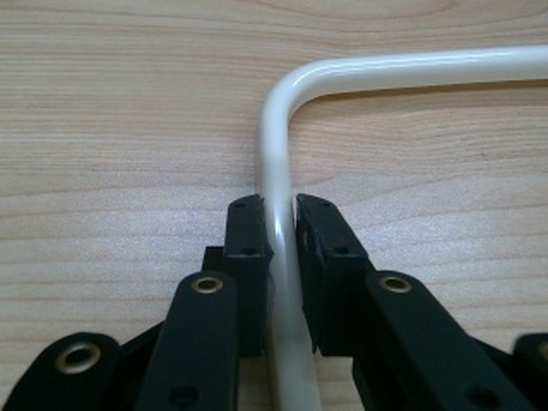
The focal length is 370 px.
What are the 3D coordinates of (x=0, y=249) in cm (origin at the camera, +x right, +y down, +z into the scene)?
(-8.5, 1.4, 10.8)

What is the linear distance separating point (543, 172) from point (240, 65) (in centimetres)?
11.4

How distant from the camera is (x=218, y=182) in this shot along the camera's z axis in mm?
124

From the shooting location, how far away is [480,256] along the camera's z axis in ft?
0.39

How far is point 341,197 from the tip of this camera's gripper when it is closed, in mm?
26

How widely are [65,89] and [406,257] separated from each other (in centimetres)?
13.7

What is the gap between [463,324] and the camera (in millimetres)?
108

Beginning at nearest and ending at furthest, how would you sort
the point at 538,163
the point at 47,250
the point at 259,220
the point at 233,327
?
the point at 233,327 < the point at 259,220 < the point at 47,250 < the point at 538,163

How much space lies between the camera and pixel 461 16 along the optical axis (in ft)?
0.55

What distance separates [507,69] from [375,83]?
45mm

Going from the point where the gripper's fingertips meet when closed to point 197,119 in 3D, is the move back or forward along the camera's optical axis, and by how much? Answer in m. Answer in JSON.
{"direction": "forward", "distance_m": 0.021}

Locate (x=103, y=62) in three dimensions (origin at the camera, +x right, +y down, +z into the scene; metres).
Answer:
(-0.069, -0.058, 0.145)

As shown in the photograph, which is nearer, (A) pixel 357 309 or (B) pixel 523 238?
(A) pixel 357 309

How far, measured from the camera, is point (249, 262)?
75 millimetres

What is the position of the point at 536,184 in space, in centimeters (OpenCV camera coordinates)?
(8.7, -0.7, 13.0)

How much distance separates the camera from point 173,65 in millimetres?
146

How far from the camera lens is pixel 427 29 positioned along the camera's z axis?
0.534 ft

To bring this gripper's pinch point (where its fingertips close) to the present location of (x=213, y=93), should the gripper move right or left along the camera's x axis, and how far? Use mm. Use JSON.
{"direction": "left", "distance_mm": 23}

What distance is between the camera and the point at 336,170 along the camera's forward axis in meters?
0.13

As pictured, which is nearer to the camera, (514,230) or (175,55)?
(514,230)

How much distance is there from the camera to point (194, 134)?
132 mm

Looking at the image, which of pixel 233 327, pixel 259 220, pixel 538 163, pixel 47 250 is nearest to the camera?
pixel 233 327

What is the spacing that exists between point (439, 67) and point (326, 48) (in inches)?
1.82

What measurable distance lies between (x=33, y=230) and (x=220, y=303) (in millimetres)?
83

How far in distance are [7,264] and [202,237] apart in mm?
60

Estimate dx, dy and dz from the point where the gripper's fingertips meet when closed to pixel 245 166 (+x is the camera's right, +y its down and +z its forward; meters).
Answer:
(-0.010, -0.021, 0.013)

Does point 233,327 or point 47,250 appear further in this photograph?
point 47,250
